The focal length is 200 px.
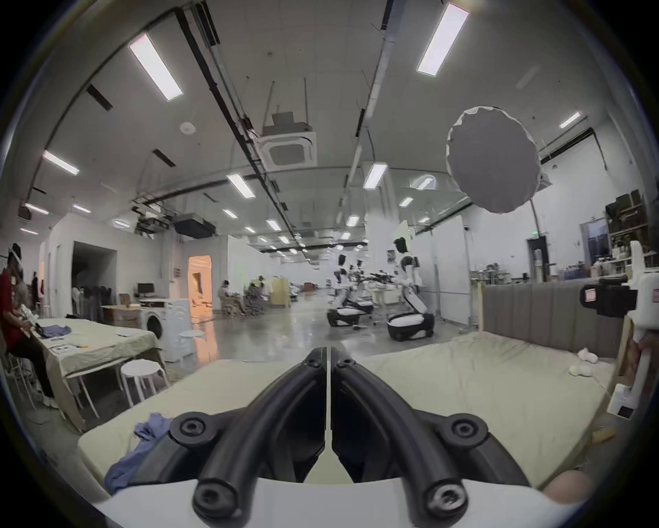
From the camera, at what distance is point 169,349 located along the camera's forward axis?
1.78 metres

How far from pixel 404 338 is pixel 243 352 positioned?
249.6 centimetres

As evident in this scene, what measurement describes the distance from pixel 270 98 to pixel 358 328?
18.583ft

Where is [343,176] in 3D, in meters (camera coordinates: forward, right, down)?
(7.323, 0.556, -3.552)

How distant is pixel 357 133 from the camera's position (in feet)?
16.52

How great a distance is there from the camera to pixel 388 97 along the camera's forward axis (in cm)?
352.6

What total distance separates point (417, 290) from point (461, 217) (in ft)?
4.48

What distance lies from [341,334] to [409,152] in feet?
21.07

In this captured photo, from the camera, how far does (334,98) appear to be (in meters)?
3.69

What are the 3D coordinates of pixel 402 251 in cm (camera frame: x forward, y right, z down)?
(288.5, 112.4, -20.8)

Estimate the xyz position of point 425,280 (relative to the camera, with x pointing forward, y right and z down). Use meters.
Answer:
(3.916, 2.088, 0.344)

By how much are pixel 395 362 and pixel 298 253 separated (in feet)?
25.90

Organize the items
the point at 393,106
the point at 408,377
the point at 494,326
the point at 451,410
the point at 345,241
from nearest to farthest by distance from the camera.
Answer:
the point at 451,410, the point at 408,377, the point at 494,326, the point at 393,106, the point at 345,241

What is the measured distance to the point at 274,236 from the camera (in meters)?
8.66

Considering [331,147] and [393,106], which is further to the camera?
[331,147]

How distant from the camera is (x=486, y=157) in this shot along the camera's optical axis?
0.99 metres

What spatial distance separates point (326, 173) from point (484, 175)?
685.2cm

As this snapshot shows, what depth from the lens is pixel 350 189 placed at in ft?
24.96

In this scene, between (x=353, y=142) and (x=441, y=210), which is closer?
(x=353, y=142)

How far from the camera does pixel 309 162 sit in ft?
11.44

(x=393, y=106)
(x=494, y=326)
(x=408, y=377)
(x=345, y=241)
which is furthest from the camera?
(x=345, y=241)

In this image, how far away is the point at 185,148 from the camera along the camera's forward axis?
4.24m
